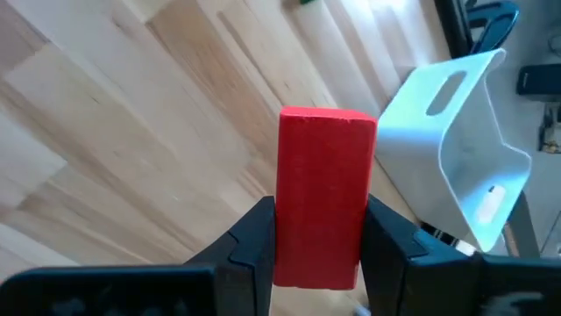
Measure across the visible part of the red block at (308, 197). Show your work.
Physical size ≈ 2.9 cm
Edge pixels: (275, 195), (367, 201)
Apparent size = sqrt((367 - 275)^2 + (201 - 195)^2) = 92 px
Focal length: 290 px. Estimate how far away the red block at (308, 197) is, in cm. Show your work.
Depth = focal length * physical size / apparent size = 290 * 2.9 / 92 = 9.1 cm
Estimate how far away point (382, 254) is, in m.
0.07
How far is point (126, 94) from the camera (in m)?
0.18
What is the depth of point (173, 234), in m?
0.21
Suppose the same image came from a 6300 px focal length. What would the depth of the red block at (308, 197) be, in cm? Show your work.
Depth = focal length * physical size / apparent size = 6300 * 2.9 / 92 = 198.6 cm
